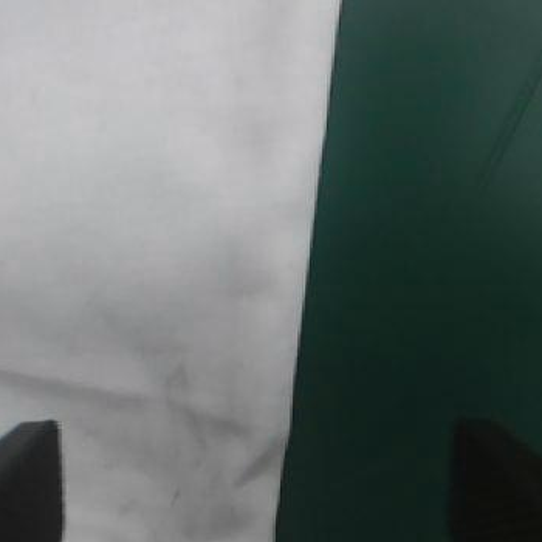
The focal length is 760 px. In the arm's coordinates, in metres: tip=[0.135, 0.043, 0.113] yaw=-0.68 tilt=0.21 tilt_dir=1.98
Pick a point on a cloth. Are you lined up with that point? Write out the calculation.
Cloth: pixel (34, 154)
Spot straight below the gripper: (281, 382)
Error right in the image ≈ -0.053 m
Error up in the image ≈ 0.045 m
Image right, in the arm's axes = (cos(yaw), sin(yaw)) = (cos(-0.68), sin(-0.68)) = (0.778, -0.629)
Image up, in the arm's axes = (-sin(yaw), cos(yaw)) = (0.629, 0.778)
Move = error right · image right + error up · image up = -0.053 · (0.778, -0.629) + 0.045 · (0.629, 0.778) = (-0.013, 0.068) m
New position = tip + move = (0.135, 0.043) + (-0.013, 0.068) = (0.122, 0.111) m
Length of the move = √((-0.013)² + 0.068²) = 0.069 m
Lined up (within 0.02 m)? 0.069 ≥ 0.02, so no
